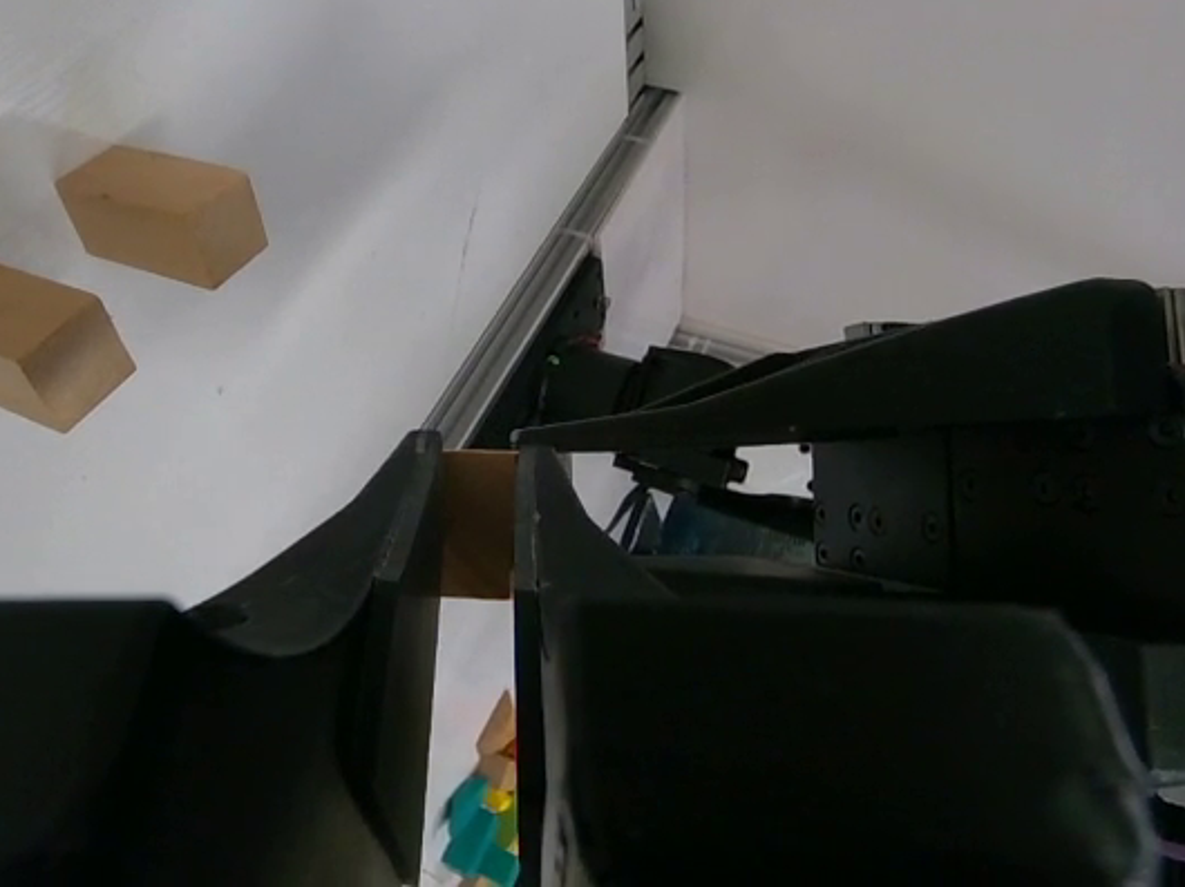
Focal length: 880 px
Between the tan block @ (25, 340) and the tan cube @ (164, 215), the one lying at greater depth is the tan cube.
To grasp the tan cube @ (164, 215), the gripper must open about 3 cm.
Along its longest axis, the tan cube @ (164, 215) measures 6 cm.
